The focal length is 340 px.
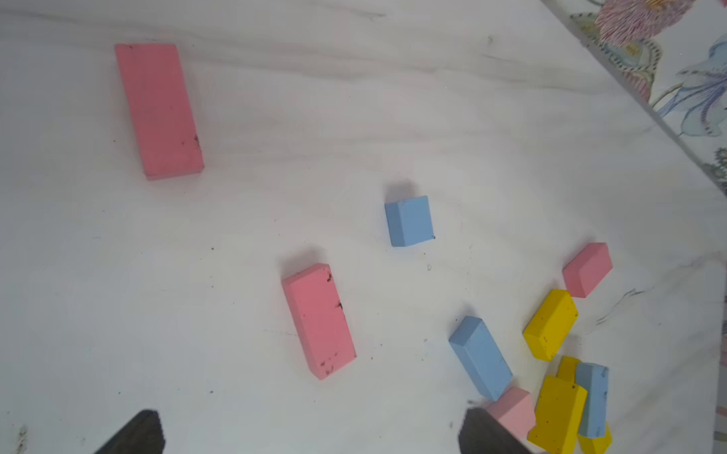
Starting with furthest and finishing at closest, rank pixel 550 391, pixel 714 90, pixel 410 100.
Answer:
pixel 714 90
pixel 550 391
pixel 410 100

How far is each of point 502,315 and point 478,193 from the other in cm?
10.3

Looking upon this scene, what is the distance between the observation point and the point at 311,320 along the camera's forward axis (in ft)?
0.65

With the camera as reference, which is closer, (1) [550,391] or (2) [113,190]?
(2) [113,190]

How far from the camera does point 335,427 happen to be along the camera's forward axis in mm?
220

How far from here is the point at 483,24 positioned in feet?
1.05

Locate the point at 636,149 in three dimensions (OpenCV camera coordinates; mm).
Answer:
(328, -88, 472)

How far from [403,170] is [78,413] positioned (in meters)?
0.24

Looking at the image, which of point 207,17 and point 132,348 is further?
point 207,17

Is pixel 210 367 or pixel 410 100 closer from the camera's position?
pixel 210 367

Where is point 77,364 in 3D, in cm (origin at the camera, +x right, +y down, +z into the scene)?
(-13.7, 6.2, 14.2)

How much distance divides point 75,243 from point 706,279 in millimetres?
779

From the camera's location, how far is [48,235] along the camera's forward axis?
0.14 m

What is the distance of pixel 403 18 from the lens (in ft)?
0.88

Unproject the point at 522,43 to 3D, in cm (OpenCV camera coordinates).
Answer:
(14.6, -16.2, 35.0)

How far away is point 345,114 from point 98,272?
6.76 inches

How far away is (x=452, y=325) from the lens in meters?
0.28

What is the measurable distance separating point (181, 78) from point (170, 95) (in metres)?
0.01

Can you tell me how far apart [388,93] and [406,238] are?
101mm

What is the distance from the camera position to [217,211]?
0.18m

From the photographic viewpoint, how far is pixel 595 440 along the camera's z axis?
0.36m

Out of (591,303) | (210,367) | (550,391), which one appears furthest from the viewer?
(591,303)

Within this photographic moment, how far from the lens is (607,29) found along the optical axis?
17.94 inches
